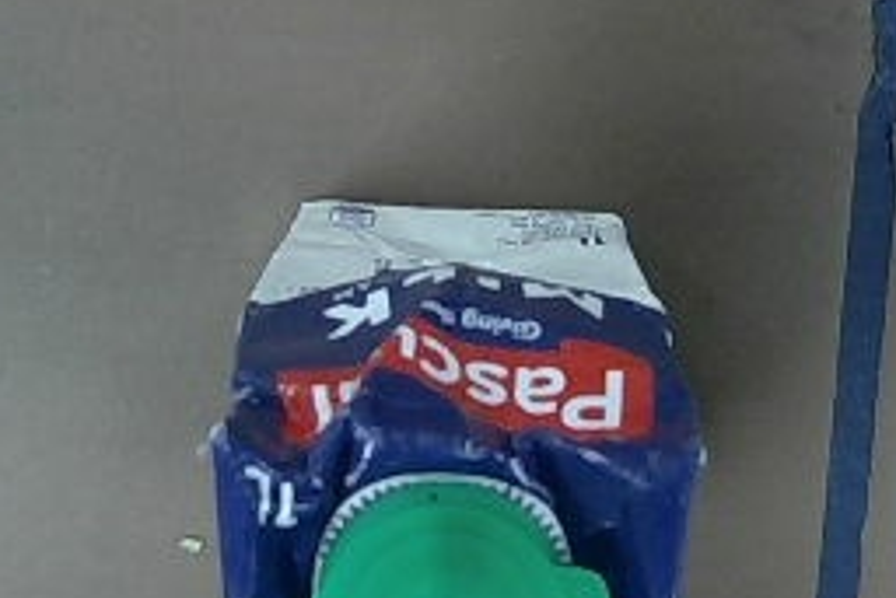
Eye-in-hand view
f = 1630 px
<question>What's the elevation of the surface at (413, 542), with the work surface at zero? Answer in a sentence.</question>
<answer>Measured up from the work surface, the surface at (413, 542) is at 0.187 m.</answer>
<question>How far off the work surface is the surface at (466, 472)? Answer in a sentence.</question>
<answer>The surface at (466, 472) is 0.178 m above the work surface.</answer>
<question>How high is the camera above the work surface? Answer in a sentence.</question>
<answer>The lens's height over the work surface is 0.372 m.</answer>
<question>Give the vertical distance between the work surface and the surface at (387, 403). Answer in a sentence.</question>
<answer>The surface at (387, 403) is 0.173 m above the work surface.</answer>
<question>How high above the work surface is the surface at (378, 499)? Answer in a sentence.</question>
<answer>The surface at (378, 499) is 0.181 m above the work surface.</answer>
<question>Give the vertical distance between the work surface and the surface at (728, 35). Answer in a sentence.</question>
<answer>The surface at (728, 35) is 0.000 m above the work surface.</answer>
